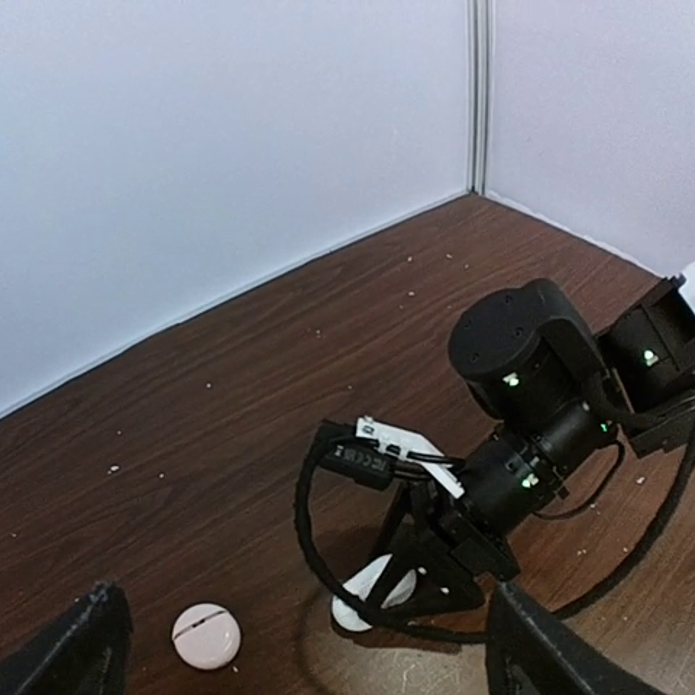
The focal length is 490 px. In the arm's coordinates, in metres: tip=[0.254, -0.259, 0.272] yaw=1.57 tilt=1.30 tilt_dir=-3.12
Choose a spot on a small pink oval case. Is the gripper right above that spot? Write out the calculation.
Small pink oval case: pixel (207, 633)
Spot straight below the gripper: below the image
Gap right in the image ≈ -0.097 m
Gap up in the image ≈ 0.076 m
Image right, in the arm's axes = (cos(yaw), sin(yaw)) = (cos(1.57), sin(1.57)) = (0.001, 1.000)
Image up, in the arm's axes = (-sin(yaw), cos(yaw)) = (-1.000, 0.001)
Move = gap right × image right + gap up × image up = -0.097 × (0.001, 1.000) + 0.076 × (-1.000, 0.001) = (-0.076, -0.097) m
Target = tip + move = (0.254, -0.259) + (-0.076, -0.097) = (0.178, -0.356) m
Length of the move = √((-0.076)² + (-0.097)²) = 0.123 m
Lined up (within 0.02 m)? 0.123 ≥ 0.02, so no
